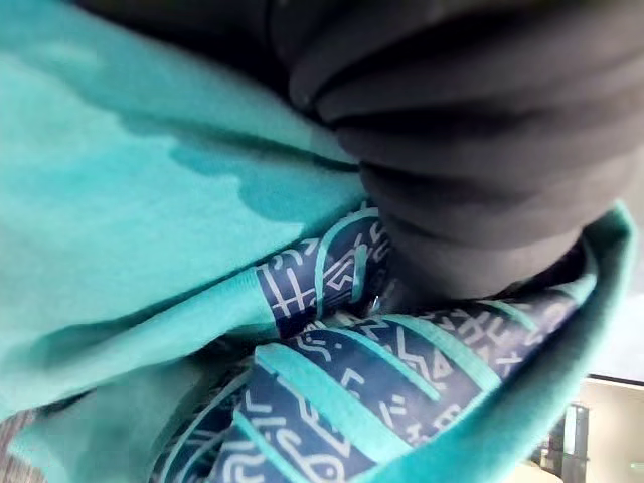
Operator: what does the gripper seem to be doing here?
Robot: handling some fabric
Operator: Give me the range from the camera to the spot located at (151, 200). Round it.
Robot: 9cm
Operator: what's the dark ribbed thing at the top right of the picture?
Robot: it looks like part of the gripper, a dark grey piece with rounded ridges.
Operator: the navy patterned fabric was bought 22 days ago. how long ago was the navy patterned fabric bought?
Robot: 22 days ago
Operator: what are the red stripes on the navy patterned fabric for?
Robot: the stripes are teal, not red
